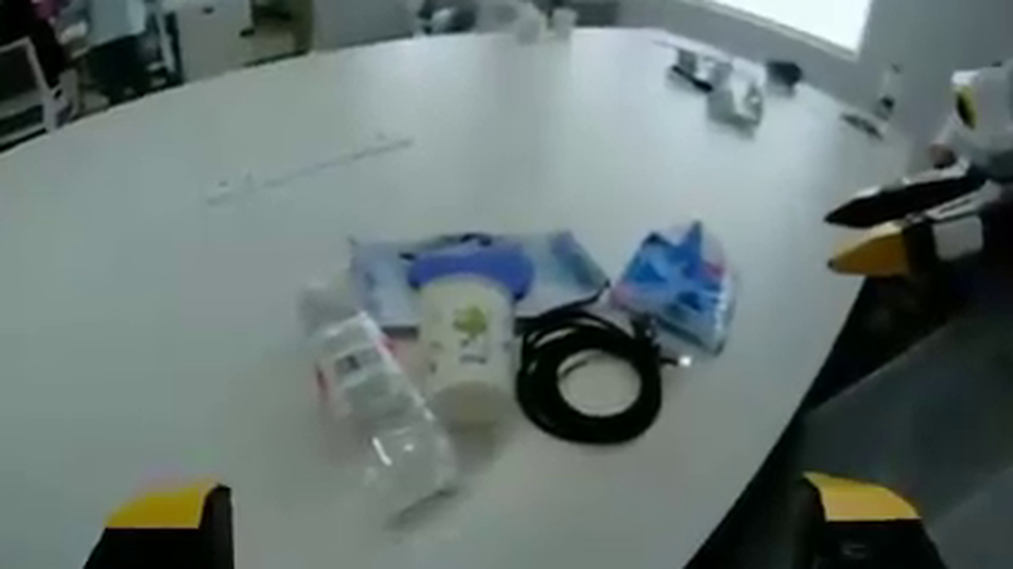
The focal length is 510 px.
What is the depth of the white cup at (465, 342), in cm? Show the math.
Physical size ≈ 9.8 cm
Edges: (465, 276), (465, 424)
Size in pixels = 424 − 276 = 148 px
Distance from the camera = focal length × physical size / size in pixels = 510 × 9.8 / 148 = 33.8 cm
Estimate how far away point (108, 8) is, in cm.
171.4
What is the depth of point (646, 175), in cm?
66.2
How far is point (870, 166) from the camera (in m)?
0.890
